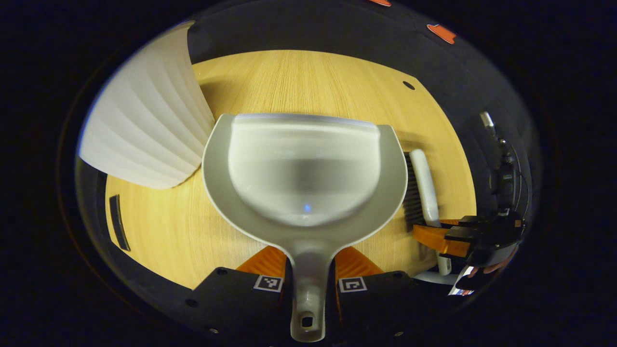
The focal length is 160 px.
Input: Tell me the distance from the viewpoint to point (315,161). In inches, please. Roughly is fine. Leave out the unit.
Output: 6
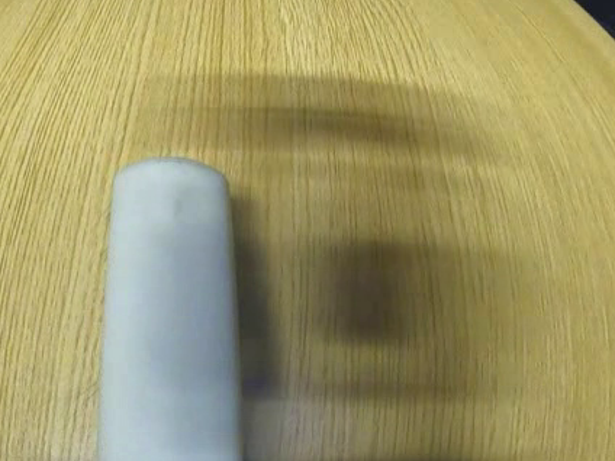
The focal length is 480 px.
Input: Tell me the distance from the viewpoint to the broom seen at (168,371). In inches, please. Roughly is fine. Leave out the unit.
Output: 4
